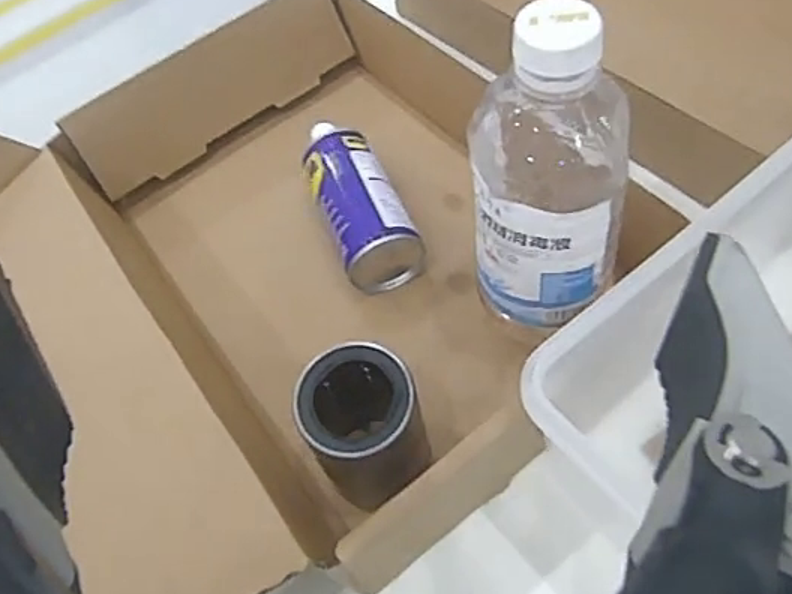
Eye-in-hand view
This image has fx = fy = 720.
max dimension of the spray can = 0.104 meters
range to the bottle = 0.269 meters
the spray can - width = 0.041 meters
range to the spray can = 0.380 meters
